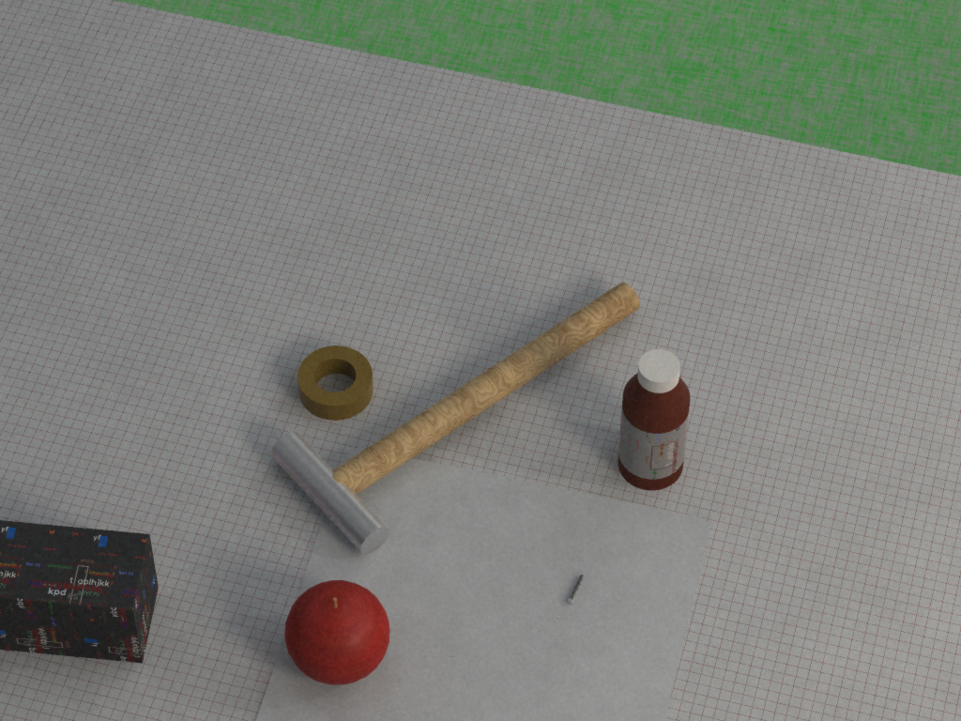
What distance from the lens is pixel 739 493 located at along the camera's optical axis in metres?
2.114

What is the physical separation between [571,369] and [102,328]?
367 millimetres

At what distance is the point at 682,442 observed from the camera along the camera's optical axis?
6.843 ft

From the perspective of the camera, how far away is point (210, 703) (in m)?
2.005

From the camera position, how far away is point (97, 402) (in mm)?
2163

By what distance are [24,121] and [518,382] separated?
493 millimetres

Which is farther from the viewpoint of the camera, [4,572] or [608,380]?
[608,380]

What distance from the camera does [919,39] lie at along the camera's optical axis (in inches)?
136.59

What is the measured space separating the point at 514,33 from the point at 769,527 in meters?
1.485

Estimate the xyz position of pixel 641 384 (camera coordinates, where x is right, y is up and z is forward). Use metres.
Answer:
(0.116, -0.017, 2.036)

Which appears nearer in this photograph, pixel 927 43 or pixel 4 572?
pixel 4 572

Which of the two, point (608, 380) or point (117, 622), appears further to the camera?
point (608, 380)

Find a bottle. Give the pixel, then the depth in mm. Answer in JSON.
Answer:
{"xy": [654, 422], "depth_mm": 2047}

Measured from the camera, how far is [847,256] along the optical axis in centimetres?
225.1

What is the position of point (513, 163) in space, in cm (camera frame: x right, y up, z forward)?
(2.7, 16.1, 230.9)

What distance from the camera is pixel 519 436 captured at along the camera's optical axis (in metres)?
2.145

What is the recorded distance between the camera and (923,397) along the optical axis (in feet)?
7.112

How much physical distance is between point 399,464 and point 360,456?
3.1 cm
